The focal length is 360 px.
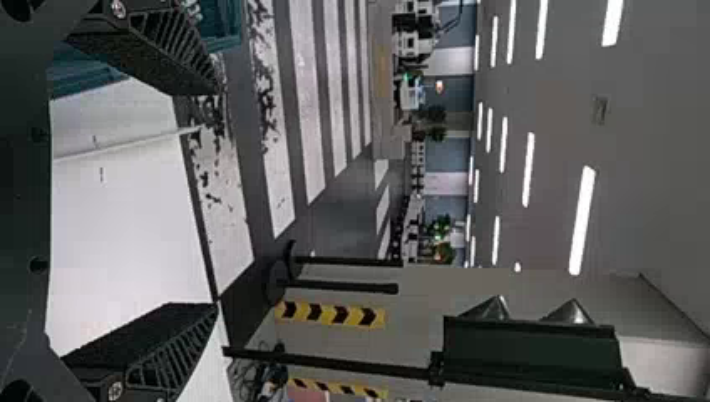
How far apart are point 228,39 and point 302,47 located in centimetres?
293.2

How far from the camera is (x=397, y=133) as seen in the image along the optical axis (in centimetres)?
788.0

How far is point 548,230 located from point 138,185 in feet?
17.634

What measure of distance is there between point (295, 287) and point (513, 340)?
146.0cm

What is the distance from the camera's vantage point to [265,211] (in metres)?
2.459

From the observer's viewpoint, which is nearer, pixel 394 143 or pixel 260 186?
pixel 260 186

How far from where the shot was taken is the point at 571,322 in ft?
5.364

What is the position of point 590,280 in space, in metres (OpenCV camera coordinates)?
(1.785, 0.618, 2.736)

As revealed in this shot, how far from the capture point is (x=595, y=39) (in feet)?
11.964

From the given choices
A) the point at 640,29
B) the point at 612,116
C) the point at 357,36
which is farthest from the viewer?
the point at 357,36

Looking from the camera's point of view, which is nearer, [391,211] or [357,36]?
[357,36]

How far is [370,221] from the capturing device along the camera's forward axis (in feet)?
21.511

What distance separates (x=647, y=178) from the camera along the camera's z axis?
2.712 m

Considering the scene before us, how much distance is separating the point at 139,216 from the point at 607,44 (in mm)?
4170

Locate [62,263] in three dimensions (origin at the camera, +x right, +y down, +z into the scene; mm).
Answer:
(-298, 66, 367)

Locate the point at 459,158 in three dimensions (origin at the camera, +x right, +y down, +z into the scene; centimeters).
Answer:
(405.2, -159.4, 1409.2)

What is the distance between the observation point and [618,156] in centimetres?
313.8

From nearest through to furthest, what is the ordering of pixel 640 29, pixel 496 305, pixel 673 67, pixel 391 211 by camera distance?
1. pixel 496 305
2. pixel 673 67
3. pixel 640 29
4. pixel 391 211

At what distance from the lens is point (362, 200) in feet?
18.736

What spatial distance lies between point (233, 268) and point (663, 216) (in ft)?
9.507

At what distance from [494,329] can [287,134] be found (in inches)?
77.37

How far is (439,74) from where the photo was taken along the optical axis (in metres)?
13.361

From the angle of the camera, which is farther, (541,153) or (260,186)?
(541,153)
